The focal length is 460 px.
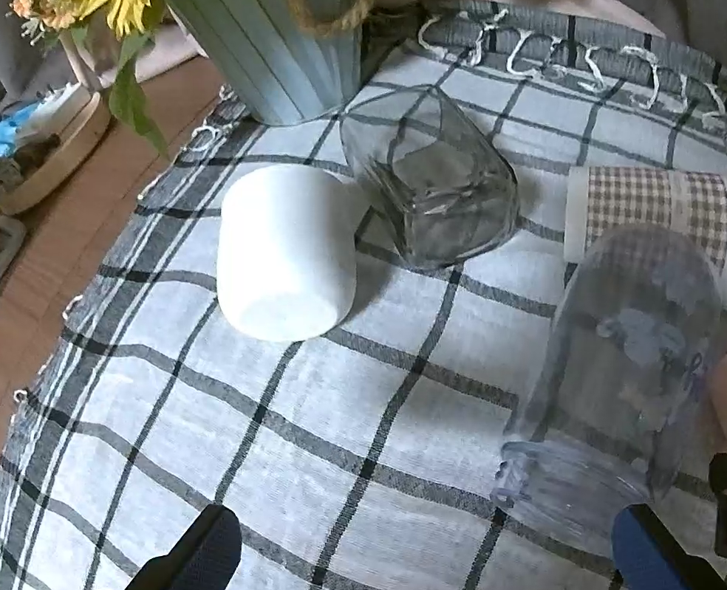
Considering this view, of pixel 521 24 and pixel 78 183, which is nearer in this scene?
pixel 521 24

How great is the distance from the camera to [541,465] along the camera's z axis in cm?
12.4

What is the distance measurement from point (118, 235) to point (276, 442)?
230 mm

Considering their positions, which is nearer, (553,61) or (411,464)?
(411,464)

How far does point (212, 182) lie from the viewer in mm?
320

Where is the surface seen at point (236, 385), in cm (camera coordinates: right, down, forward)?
(-6.6, 4.4, 22.3)

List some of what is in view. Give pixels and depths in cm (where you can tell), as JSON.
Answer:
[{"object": "white cup", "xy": [284, 255], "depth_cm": 18.9}, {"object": "glass tumbler", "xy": [432, 182]}, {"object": "blue flower pot", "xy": [277, 26], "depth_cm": 25.7}, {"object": "clear plastic cup", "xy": [617, 381]}, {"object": "cloth", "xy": [358, 455], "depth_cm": 19.3}]

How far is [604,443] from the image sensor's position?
11.5 centimetres

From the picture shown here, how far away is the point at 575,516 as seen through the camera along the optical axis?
0.125 m

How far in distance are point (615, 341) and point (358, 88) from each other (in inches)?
11.78

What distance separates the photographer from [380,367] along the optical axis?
0.213 meters

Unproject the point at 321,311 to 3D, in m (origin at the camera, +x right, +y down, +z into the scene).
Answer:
(-0.019, 0.007, 0.202)

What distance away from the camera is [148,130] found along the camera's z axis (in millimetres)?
263

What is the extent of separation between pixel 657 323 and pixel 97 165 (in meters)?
0.494

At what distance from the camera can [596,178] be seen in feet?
0.623

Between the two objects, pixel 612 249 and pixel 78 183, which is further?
pixel 78 183

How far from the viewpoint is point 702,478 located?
0.497ft

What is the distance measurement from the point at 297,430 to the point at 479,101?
266 millimetres
